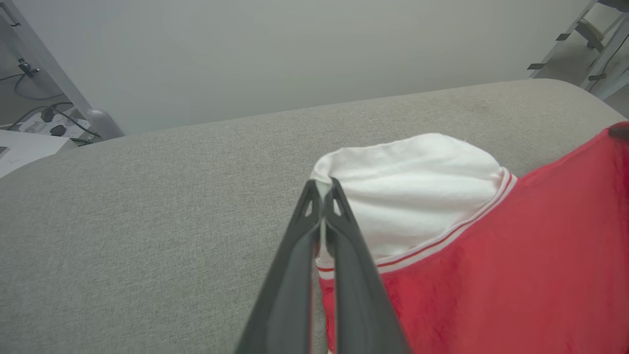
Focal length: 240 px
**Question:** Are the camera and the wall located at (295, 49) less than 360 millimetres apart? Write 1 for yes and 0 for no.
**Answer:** 0

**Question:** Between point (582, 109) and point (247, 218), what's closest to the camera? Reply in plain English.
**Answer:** For point (582, 109) versus point (247, 218), closer to the camera is point (247, 218).

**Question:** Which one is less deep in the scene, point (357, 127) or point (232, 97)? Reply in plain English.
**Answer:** Out of point (357, 127) and point (232, 97), closest to the camera is point (357, 127).

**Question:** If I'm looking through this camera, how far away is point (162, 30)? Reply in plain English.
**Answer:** The range from the camera to point (162, 30) is 383 millimetres.

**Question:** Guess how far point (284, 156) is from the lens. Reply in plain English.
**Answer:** The estimated depth of point (284, 156) from the camera is 279 millimetres.

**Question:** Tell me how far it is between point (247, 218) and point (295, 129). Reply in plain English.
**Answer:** Between point (247, 218) and point (295, 129), the distance is 136 millimetres.

